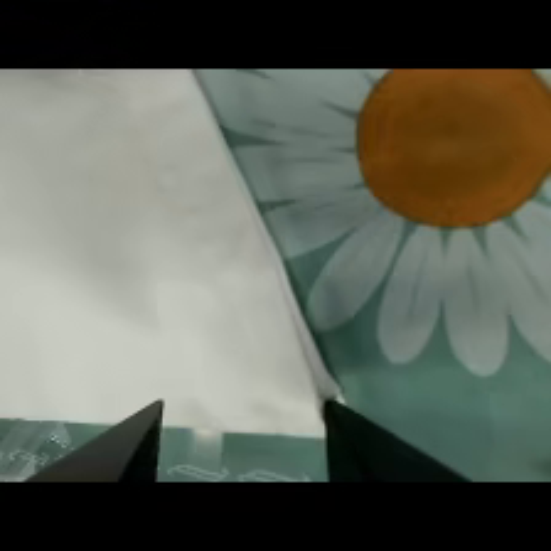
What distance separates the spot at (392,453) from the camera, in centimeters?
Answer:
It's roughly 14.7 cm from the lens.
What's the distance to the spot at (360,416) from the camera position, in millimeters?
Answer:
The depth is 179 mm.
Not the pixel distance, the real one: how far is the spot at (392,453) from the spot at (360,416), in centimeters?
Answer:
Roughly 3.2 cm.
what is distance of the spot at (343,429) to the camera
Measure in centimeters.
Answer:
I'd estimate 17.0 cm.
